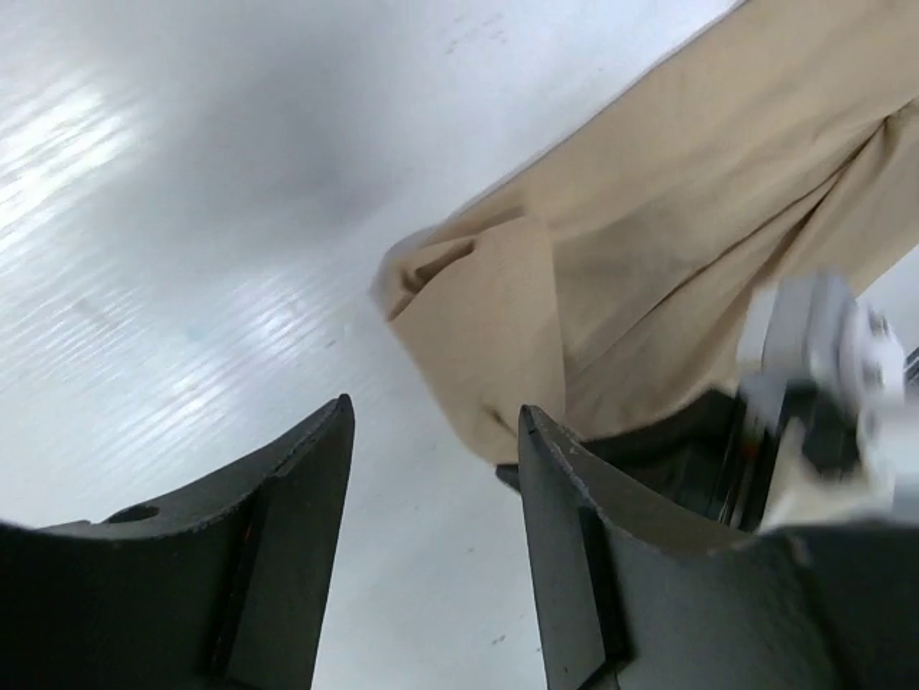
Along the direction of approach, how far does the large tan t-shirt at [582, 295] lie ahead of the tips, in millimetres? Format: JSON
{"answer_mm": 119}
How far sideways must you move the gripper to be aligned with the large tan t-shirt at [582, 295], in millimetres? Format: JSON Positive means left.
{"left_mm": -67}
